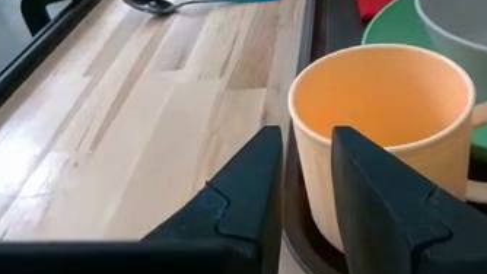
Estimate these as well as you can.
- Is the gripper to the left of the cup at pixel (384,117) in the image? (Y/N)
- Y
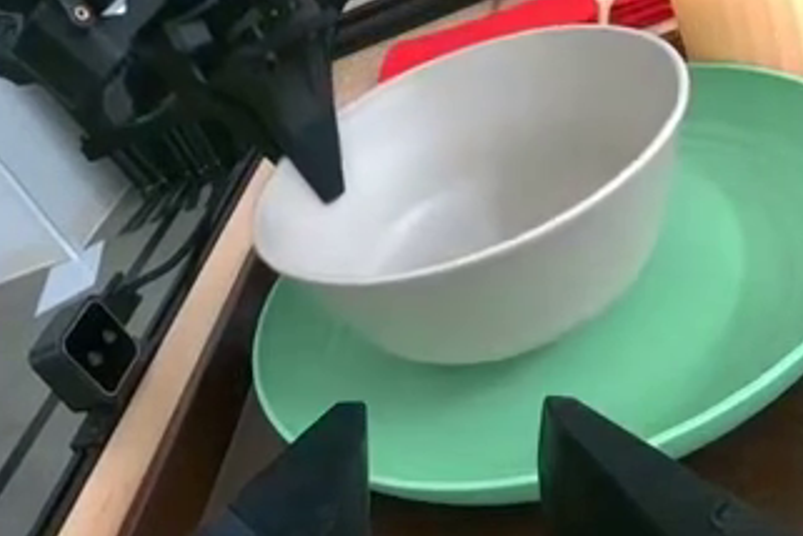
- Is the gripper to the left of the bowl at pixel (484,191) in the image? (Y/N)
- Y
